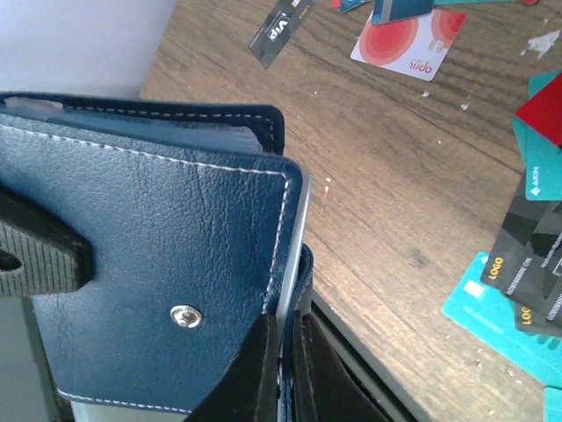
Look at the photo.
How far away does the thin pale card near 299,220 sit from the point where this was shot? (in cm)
8.0 cm.

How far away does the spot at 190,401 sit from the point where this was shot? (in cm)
11.6 cm.

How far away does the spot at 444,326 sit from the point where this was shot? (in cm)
25.3 cm.

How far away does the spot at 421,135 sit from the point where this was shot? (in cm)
27.7 cm.

